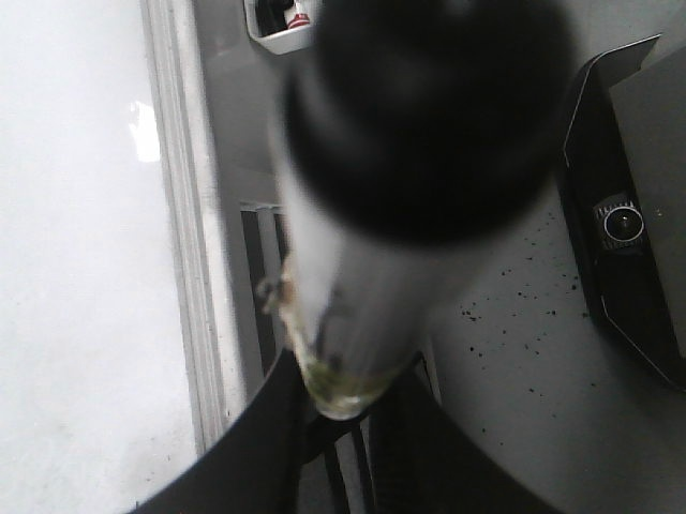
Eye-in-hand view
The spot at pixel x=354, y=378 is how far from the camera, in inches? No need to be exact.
3 inches

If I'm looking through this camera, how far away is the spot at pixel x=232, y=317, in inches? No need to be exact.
8 inches

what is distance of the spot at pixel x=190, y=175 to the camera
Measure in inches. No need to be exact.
8 inches

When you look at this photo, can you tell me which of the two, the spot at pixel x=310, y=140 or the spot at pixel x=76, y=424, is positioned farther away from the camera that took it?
the spot at pixel x=76, y=424

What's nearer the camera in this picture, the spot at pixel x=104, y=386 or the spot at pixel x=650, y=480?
the spot at pixel x=104, y=386

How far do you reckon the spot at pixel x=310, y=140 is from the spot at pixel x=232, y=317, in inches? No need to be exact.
6 inches

